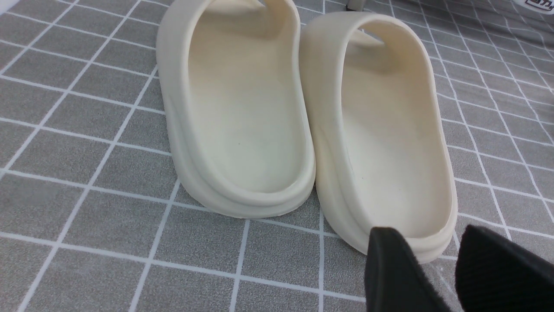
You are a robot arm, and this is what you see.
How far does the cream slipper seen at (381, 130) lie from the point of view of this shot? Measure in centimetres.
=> I'd estimate 36.3 cm.
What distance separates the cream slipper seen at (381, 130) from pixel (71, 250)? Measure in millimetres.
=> About 266 mm apart.
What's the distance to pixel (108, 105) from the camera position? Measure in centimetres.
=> I'd say 33.4 cm.
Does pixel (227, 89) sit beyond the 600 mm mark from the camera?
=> No.
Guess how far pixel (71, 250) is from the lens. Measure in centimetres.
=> Roughly 24.0 cm from the viewpoint.
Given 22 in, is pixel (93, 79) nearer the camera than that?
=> Yes.
